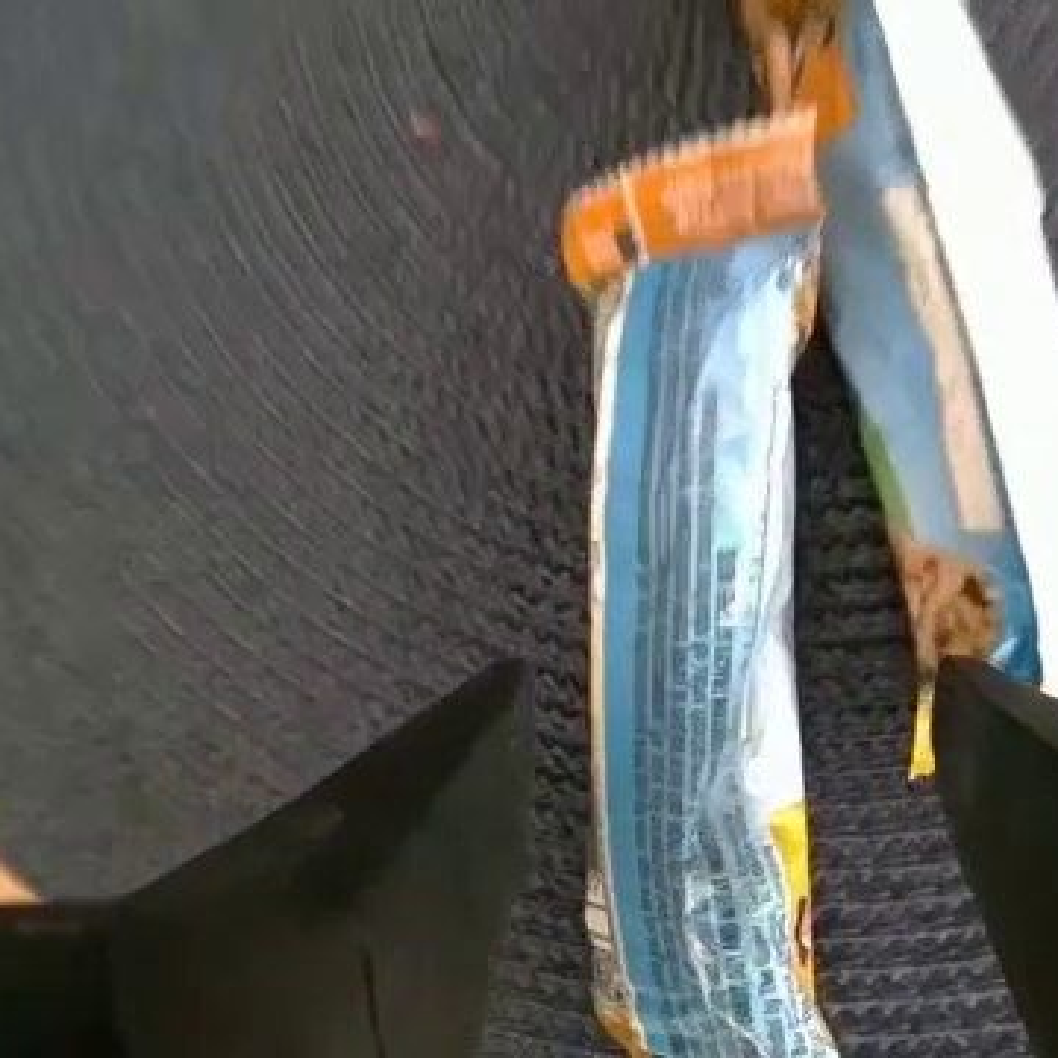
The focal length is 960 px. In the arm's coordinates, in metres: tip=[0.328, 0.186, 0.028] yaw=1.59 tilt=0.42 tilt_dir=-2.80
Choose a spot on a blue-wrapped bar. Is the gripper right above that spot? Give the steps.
Blue-wrapped bar: at (700, 589)
Going straight down, the gripper lands at: (733, 685)
Error right in the image ~ -0.004 m
Error up in the image ~ 0.012 m
Image right, in the arm's axes = (cos(yaw), sin(yaw)) = (cos(1.59), sin(1.59)) = (-0.019, 1.000)
Image up, in the arm's axes = (-sin(yaw), cos(yaw)) = (-1.000, -0.019)
Move = error right * image right + error up * image up = -0.004 * (-0.019, 1.000) + 0.012 * (-1.000, -0.019) = (-0.012, -0.004) m
New position = tip + move = (0.328, 0.186) + (-0.012, -0.004) = (0.316, 0.182) m
Length of the move = sqrt((-0.012)**2 + (-0.004)**2) = 0.013 m
Lined up (within 0.02 m)? 0.013 < 0.02, so yes
